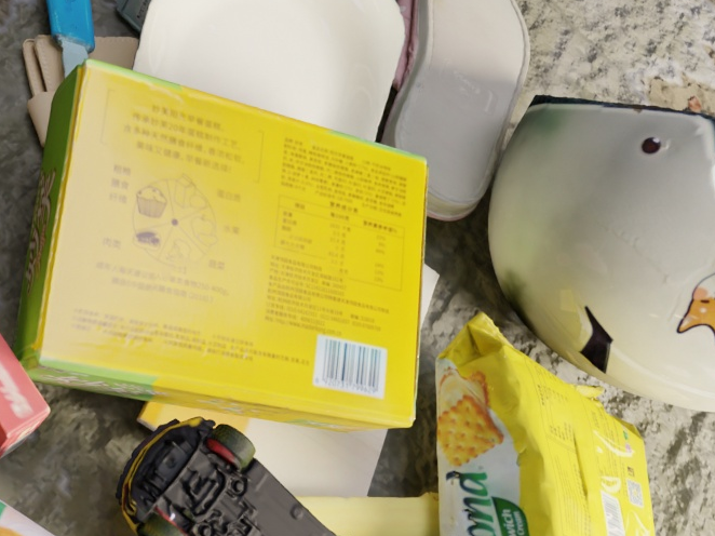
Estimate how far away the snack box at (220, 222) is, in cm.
53.1
